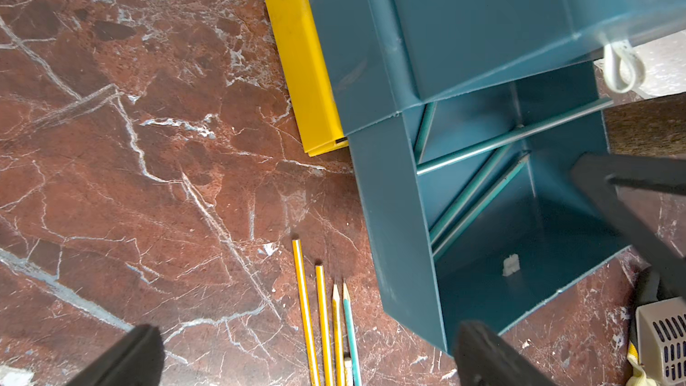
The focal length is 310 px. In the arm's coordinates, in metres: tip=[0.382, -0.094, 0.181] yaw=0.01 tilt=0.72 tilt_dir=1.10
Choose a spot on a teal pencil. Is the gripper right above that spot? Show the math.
Teal pencil: pixel (348, 306)
Spot straight below the gripper: (230, 263)
Offset right in the image ≈ 0.108 m
Offset up in the image ≈ -0.041 m
Image right, in the arm's axes = (cos(yaw), sin(yaw)) = (cos(0.01), sin(0.01)) = (1.000, 0.010)
Image up, in the arm's axes = (-sin(yaw), cos(yaw)) = (-0.010, 1.000)
Move = offset right × image right + offset up × image up = 0.108 × (1.000, 0.010) + (-0.041) × (-0.010, 1.000) = (0.108, -0.040) m
Target = tip + move = (0.382, -0.094) + (0.108, -0.040) = (0.490, -0.134) m
Length of the move = √(0.108² + (-0.040)²) = 0.115 m
Lined up (within 0.02 m)? 0.115 ≥ 0.02, so no
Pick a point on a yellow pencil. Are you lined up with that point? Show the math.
Yellow pencil: pixel (296, 241)
Spot straight below the gripper: (230, 263)
Offset right in the image ≈ 0.057 m
Offset up in the image ≈ 0.015 m
Image right, in the arm's axes = (cos(yaw), sin(yaw)) = (cos(0.01), sin(0.01)) = (1.000, 0.010)
Image up, in the arm's axes = (-sin(yaw), cos(yaw)) = (-0.010, 1.000)
Move = offset right × image right + offset up × image up = 0.057 × (1.000, 0.010) + 0.015 × (-0.010, 1.000) = (0.057, 0.016) m
Target = tip + move = (0.382, -0.094) + (0.057, 0.016) = (0.439, -0.078) m
Length of the move = √(0.057² + 0.016²) = 0.059 m
Lined up (within 0.02 m)? 0.059 ≥ 0.02, so no
